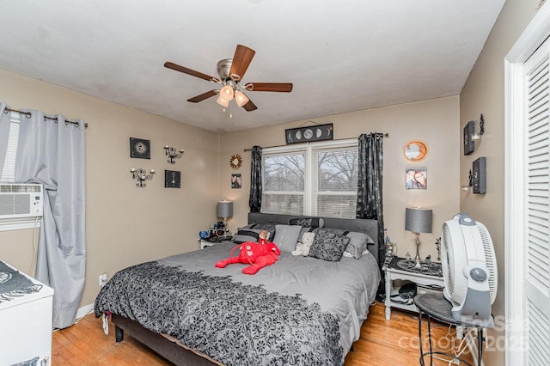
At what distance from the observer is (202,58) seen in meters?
2.25

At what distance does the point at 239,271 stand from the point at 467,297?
1803 mm

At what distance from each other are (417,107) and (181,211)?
393 cm

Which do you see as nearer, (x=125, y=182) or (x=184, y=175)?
(x=125, y=182)

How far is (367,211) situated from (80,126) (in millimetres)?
3822

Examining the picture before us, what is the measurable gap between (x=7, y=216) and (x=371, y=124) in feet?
14.4

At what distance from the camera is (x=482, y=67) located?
6.80 ft

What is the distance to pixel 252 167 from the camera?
4.56m

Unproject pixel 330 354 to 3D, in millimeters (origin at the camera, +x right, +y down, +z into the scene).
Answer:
(341, 1055, 1525)

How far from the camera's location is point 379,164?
3426mm

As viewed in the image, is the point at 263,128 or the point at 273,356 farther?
the point at 263,128

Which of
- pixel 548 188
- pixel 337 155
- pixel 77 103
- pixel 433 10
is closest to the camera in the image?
pixel 548 188

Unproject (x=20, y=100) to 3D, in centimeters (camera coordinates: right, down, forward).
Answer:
(-267, -86, 260)

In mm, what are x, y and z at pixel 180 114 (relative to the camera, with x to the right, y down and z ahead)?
(-1484, -1077, 3910)

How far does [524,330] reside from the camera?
1342 mm

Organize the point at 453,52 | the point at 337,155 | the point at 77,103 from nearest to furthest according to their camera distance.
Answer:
1. the point at 453,52
2. the point at 77,103
3. the point at 337,155

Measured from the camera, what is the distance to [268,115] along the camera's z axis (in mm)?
3930

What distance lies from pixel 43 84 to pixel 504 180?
4.31m

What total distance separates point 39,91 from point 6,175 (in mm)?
961

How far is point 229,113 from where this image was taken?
12.7 feet

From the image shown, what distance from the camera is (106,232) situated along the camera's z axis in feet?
10.8

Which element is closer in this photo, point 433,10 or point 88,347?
point 433,10

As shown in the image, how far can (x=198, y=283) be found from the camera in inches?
82.4
